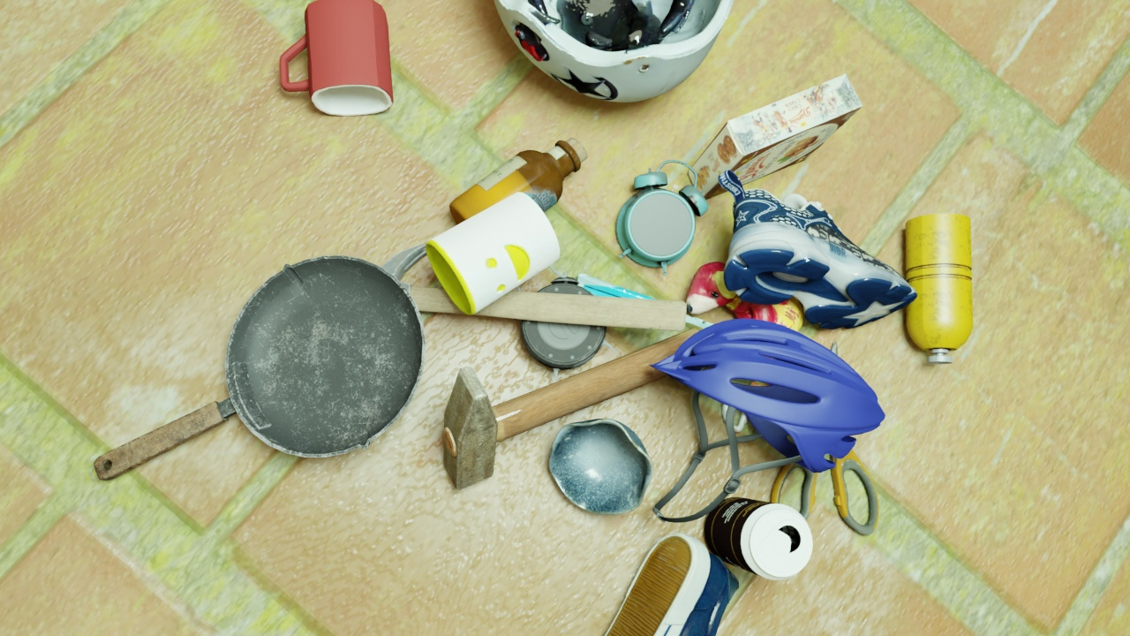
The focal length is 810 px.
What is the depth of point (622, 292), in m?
0.874
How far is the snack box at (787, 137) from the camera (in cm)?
88.0
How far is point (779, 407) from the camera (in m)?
0.742
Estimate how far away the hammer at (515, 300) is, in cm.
83.1
